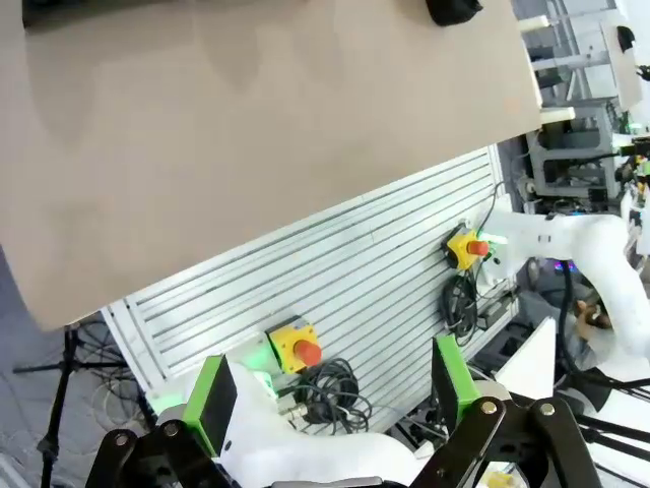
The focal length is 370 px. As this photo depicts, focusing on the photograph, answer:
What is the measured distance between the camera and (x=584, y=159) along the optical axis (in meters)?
2.05

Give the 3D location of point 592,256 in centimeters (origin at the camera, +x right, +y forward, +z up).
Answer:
(57.7, 66.4, -1.5)

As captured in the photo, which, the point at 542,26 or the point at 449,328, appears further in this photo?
the point at 542,26

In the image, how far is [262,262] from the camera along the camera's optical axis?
2.107ft

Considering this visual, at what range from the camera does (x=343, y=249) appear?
0.73 m

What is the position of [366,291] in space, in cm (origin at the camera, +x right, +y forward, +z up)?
(7.9, 77.4, -8.7)

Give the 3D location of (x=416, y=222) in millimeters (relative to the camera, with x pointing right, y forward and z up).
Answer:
(204, 836, 64)

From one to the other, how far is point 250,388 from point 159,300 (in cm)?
20.2

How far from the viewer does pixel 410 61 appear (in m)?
0.60

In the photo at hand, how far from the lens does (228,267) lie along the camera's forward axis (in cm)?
60.9

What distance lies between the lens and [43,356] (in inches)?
39.92

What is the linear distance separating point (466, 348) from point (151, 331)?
2.715 ft

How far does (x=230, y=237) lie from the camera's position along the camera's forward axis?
1.519 ft

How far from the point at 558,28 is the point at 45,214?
4460 mm

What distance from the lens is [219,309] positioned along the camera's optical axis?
1.988 feet

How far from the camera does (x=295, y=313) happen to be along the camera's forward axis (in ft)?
2.26

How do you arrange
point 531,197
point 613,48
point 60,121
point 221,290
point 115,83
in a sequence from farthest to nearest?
point 531,197, point 613,48, point 221,290, point 115,83, point 60,121

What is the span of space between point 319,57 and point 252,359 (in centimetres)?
51.8

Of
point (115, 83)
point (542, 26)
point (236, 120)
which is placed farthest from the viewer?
point (542, 26)

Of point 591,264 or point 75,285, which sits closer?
point 75,285

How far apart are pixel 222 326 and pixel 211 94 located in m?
0.38

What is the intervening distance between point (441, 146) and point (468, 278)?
16.11 inches

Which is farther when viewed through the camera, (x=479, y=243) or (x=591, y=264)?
(x=479, y=243)
